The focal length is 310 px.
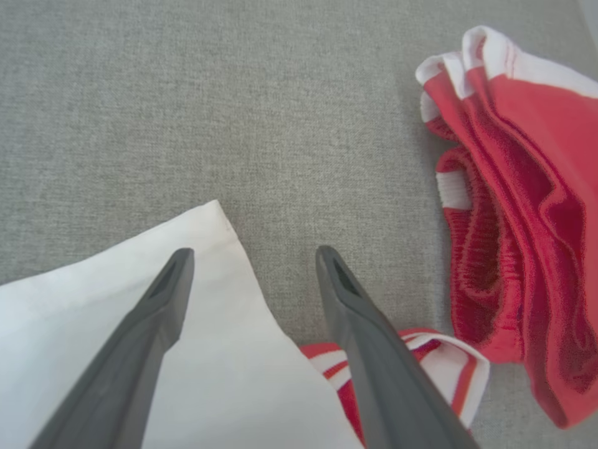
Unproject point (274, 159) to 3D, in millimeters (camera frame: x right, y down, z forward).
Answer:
(-11, -29, 136)

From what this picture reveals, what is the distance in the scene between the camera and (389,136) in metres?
0.155

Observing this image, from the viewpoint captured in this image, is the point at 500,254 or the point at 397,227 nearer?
the point at 500,254

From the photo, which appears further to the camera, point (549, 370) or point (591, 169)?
point (591, 169)

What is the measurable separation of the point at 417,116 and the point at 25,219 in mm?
181

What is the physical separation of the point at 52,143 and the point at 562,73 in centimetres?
21.9

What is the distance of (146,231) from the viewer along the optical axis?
4.50 inches

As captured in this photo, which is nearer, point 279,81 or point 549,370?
point 549,370

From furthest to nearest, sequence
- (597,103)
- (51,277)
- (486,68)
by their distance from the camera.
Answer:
1. (597,103)
2. (486,68)
3. (51,277)

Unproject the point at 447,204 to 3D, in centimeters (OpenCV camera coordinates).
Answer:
(7.0, -0.9, 15.1)

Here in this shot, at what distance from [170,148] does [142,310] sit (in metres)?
0.076

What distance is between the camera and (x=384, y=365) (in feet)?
0.215

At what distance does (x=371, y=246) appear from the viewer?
5.46 inches

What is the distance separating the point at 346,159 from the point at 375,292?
0.062m

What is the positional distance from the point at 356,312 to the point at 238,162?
8.3 centimetres

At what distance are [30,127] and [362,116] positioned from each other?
14.5 centimetres

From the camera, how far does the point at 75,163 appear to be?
0.113 m

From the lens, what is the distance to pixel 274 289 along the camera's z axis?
12.3cm

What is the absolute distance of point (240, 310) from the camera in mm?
117

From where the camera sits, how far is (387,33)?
174 millimetres

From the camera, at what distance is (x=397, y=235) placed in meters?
0.143

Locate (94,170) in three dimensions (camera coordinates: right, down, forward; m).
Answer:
(-0.082, -0.022, 0.115)

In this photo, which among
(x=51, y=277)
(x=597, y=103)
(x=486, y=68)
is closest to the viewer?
(x=51, y=277)
